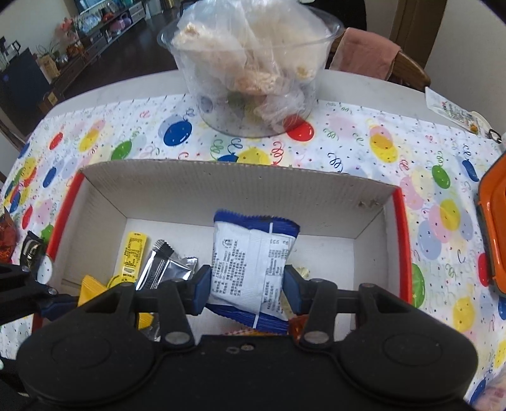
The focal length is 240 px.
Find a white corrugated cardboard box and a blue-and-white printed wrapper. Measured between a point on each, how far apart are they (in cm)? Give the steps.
White corrugated cardboard box: pixel (221, 180), depth ~ 18.2 cm
Blue-and-white printed wrapper: pixel (253, 262), depth ~ 13.6 cm
Difference in the image plane ~ 6.0 cm
Depth difference = 18.2 - 13.6 = 4.6 cm
Total distance = sqrt(difference in the image plane**2 + depth difference**2) = sqrt(6.0**2 + 4.6**2) = 7.6 cm
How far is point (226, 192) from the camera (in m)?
0.20
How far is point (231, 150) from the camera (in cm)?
30.5
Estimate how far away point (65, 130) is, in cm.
38.2
